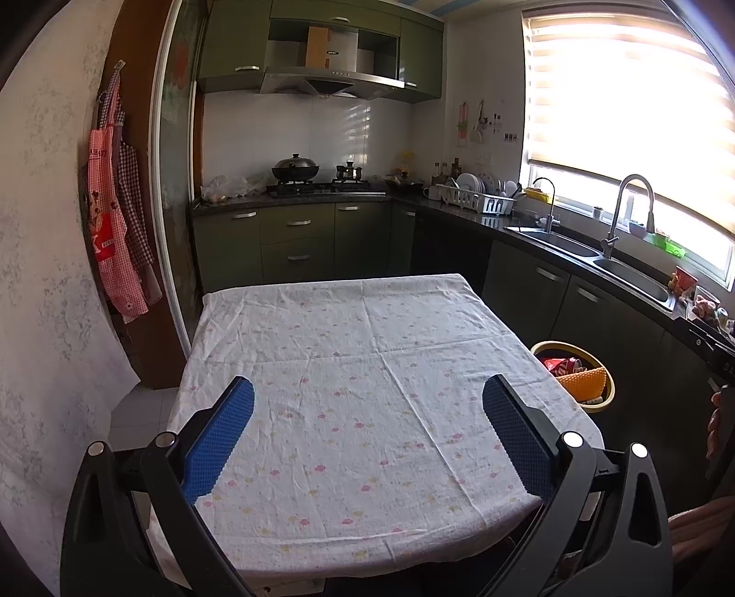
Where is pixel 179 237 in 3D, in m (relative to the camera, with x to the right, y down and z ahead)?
(-0.914, -0.324, 1.152)

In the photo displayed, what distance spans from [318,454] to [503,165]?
6.123 ft

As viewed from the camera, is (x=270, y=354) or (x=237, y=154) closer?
(x=270, y=354)

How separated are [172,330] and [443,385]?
1.140 metres

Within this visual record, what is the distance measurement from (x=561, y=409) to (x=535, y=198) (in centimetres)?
143.8

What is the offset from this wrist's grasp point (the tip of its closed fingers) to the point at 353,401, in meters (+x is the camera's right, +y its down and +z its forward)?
(-0.015, 0.096, 0.229)

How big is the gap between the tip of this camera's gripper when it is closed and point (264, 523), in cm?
21.3

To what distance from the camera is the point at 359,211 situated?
1.735 metres

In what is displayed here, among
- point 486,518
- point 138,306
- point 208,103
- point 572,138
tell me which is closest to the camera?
point 486,518

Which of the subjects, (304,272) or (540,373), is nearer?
(540,373)

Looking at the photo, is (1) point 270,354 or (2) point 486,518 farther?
(1) point 270,354

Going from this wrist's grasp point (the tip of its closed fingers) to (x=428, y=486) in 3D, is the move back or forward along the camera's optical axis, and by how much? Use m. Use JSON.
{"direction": "forward", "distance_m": 0.119}

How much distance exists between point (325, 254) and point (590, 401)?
1618 millimetres

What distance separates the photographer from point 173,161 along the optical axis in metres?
1.009

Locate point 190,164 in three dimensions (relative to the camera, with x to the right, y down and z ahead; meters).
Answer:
(-1.064, -0.849, 1.337)

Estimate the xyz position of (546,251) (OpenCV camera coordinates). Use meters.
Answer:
(0.660, -0.187, 0.863)

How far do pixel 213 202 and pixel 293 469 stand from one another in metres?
1.678

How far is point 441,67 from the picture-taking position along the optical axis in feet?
5.144

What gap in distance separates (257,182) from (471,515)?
213.5 cm

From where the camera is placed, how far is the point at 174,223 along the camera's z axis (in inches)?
41.62

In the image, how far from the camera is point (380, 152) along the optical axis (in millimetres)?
2118

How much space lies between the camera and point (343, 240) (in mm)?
1779

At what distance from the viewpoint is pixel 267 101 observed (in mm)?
1591

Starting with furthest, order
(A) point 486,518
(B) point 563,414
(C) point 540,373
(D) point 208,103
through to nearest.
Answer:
(D) point 208,103, (C) point 540,373, (B) point 563,414, (A) point 486,518

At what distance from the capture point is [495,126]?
145.9 cm

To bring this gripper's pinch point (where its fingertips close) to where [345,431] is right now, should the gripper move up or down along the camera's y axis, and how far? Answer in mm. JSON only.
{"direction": "down", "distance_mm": 120}

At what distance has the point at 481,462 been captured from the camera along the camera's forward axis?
10.74 inches
